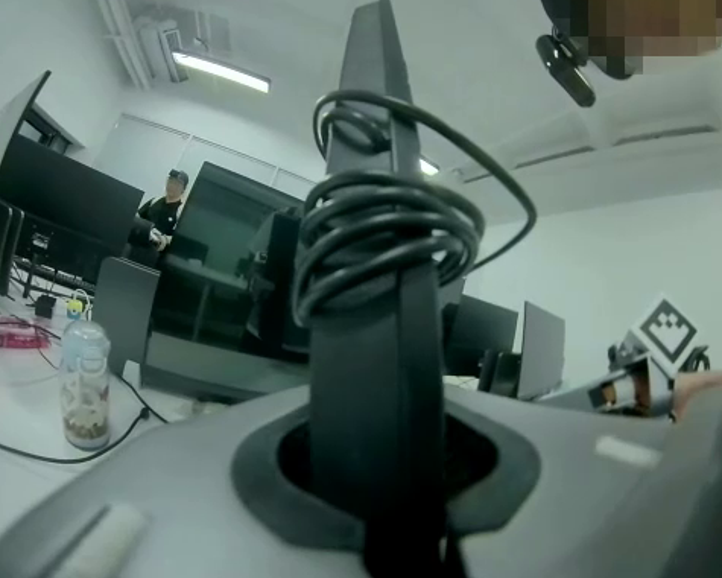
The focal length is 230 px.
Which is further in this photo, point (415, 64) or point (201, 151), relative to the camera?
point (201, 151)

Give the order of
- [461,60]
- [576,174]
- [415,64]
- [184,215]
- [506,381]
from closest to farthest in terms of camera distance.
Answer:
[184,215] → [506,381] → [461,60] → [415,64] → [576,174]

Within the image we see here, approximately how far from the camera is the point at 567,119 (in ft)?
5.50

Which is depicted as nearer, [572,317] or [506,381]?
[506,381]

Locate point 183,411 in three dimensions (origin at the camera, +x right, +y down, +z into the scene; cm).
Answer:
(-36.2, 25.5, 38.3)

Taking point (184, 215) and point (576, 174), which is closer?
point (184, 215)

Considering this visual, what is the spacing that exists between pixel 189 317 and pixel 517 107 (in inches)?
130.39

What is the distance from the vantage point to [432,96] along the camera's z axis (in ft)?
6.87

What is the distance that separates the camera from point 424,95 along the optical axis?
2.10m

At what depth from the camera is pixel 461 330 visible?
0.98 meters

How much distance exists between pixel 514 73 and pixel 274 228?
9.448 feet

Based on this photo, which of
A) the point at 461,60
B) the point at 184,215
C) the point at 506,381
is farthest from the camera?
the point at 461,60

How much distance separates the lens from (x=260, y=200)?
0.36m

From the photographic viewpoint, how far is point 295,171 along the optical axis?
2.71m

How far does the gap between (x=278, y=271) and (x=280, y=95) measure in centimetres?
343.3

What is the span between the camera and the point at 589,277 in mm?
1749

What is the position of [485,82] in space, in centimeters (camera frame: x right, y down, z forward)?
(132.2, -219.7, 169.2)

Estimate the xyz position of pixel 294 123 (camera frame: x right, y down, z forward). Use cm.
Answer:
(-93.4, -219.6, 258.8)

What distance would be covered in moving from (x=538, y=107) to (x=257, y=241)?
3.21m

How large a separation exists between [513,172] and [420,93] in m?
1.92

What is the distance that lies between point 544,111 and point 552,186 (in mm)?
984

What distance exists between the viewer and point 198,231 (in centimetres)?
32.4

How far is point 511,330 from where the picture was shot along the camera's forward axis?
44.64 inches
